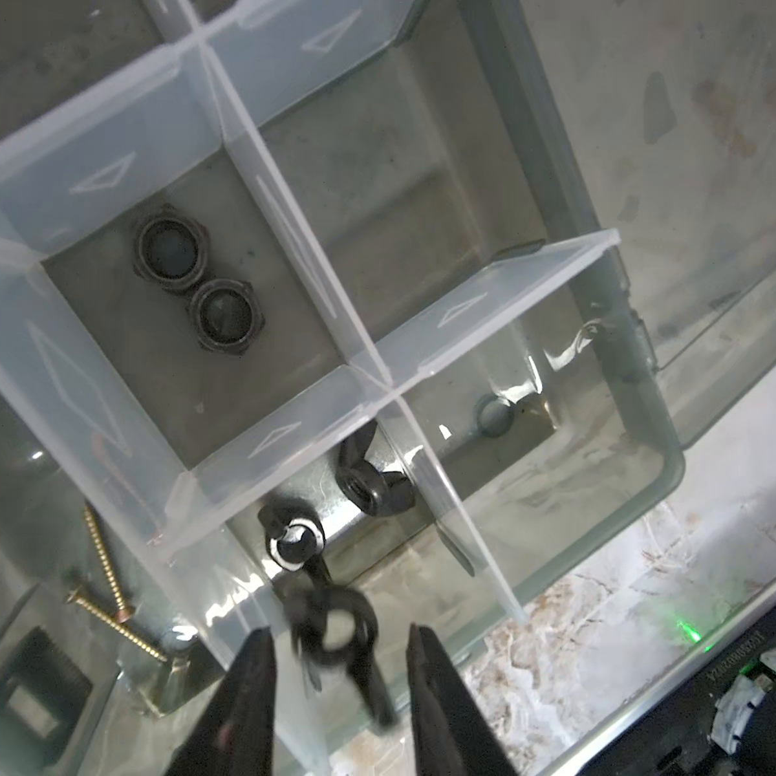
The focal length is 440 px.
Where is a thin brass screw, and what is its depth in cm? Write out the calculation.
Location: (79, 599)
Endpoints: (69, 592), (163, 653)
Apparent size = sqrt((163 - 69)^2 + (653 - 592)^2) = 112 px
Real size ≈ 3.8 cm
Distance = focal length * real size / apparent size = 440 * 3.8 / 112 = 14.9 cm
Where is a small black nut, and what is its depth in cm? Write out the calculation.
Location: (226, 311)
Endpoints: (194, 329), (259, 303)
Apparent size = sqrt((259 - 194)^2 + (329 - 303)^2) = 70 px
Real size ≈ 2.0 cm
Distance = focal length * real size / apparent size = 440 * 2.0 / 70 = 12.6 cm
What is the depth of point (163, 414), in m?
0.142
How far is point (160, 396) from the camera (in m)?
0.141
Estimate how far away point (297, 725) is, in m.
0.116
